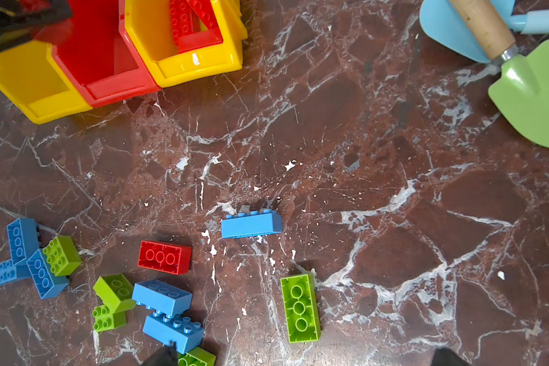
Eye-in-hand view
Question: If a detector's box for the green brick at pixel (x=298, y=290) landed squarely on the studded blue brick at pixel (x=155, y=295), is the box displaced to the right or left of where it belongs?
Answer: Left

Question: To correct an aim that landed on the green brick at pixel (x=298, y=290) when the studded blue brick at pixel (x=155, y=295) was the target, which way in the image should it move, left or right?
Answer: Left

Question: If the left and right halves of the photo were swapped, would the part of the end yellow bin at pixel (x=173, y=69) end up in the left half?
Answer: No

